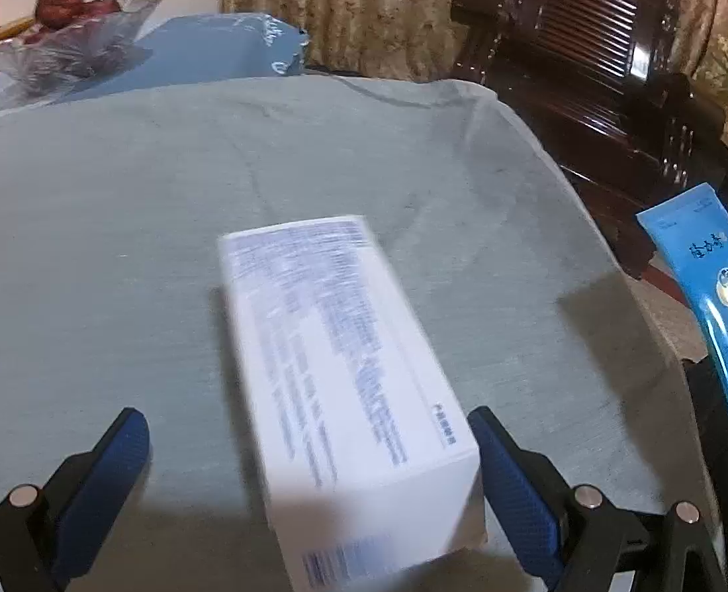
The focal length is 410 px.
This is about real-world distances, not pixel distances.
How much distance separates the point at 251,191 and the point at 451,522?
198 millimetres

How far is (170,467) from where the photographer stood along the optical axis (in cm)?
11.8

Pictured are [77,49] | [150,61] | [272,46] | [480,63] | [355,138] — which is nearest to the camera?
[355,138]

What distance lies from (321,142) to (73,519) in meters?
0.255

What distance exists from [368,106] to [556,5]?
153.3 cm

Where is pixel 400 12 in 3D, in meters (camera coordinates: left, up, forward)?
(-0.230, 1.381, 1.647)

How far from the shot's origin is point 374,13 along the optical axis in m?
1.685

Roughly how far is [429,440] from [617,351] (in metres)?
0.120

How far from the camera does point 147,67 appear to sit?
16.17 inches

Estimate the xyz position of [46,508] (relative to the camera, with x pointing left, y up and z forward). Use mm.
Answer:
(61, -43, 54)

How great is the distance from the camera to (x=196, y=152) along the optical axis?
244 millimetres

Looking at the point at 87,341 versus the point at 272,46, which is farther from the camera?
the point at 272,46

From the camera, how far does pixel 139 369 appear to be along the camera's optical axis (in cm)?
14.0

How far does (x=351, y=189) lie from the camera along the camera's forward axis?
0.234 meters

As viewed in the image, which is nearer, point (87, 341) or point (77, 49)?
point (87, 341)

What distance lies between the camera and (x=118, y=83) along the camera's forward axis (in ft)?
1.218

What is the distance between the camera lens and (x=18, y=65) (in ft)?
0.965

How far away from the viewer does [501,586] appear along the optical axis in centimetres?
10.5

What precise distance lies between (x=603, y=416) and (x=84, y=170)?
0.338 metres

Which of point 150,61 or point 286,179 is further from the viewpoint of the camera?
point 150,61

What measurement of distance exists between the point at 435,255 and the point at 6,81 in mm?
773

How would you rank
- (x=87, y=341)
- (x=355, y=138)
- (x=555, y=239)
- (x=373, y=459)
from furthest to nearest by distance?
(x=355, y=138)
(x=555, y=239)
(x=87, y=341)
(x=373, y=459)

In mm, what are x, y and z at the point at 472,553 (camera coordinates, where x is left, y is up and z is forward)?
(-39, -84, 112)
